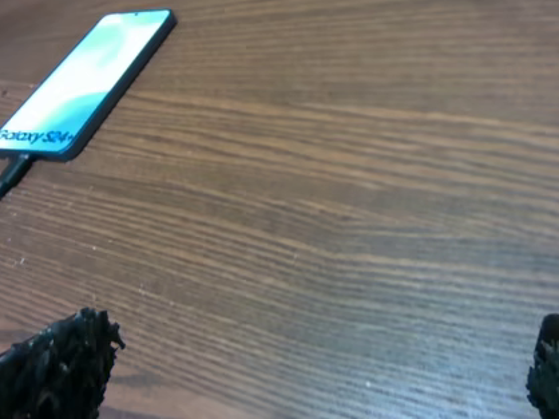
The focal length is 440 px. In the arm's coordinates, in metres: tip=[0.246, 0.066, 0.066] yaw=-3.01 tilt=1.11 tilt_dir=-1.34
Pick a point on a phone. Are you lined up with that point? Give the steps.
Phone: pixel (47, 131)
Spot straight below the gripper: (365, 405)
Error right in the picture ~ -0.203 m
Error up in the picture ~ 0.166 m
Picture right, in the arm's axes = (cos(yaw), sin(yaw)) = (cos(-3.01), sin(-3.01)) = (-0.991, -0.131)
Picture up, in the arm's axes = (-sin(yaw), cos(yaw)) = (0.131, -0.991)
Move = error right * picture right + error up * picture up = -0.203 * (-0.991, -0.131) + 0.166 * (0.131, -0.991) = (0.223, -0.138) m
Goal = tip + move = (0.246, 0.066) + (0.223, -0.138) = (0.469, -0.072) m
Distance to move = sqrt(0.223**2 + (-0.138)**2) = 0.262 m
Lined up (within 0.02 m)? 0.262 >= 0.02, so no
